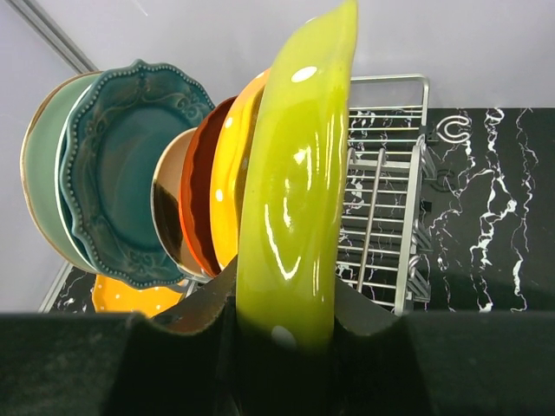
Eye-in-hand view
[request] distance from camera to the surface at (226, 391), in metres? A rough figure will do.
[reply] ~0.08 metres
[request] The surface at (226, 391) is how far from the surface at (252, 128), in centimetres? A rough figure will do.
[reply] ~15 centimetres
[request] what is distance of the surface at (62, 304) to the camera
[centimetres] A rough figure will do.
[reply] ~63 centimetres
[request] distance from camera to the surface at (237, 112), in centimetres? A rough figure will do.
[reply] ~20 centimetres
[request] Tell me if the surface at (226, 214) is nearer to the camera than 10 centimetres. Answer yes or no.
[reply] no
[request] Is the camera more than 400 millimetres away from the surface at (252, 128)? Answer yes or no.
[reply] no
